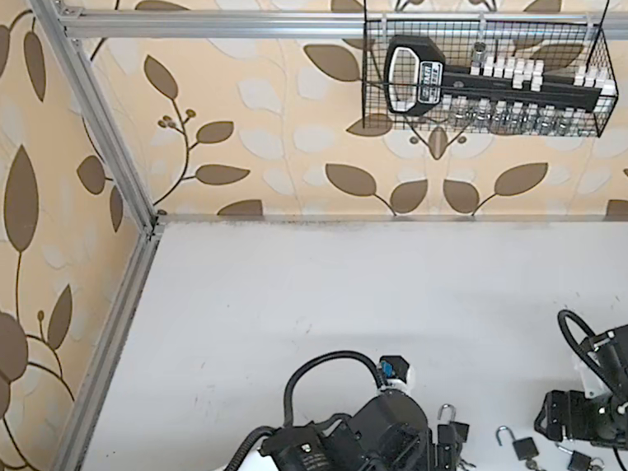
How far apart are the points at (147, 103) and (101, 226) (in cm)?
24.5
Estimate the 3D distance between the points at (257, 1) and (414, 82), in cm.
28.8
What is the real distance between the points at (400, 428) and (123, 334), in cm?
69.3
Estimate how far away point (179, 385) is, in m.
1.00
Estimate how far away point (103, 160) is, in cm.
112.5
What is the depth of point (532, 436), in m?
0.93
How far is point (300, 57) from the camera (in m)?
1.00
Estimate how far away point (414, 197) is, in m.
1.23
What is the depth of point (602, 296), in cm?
109.8
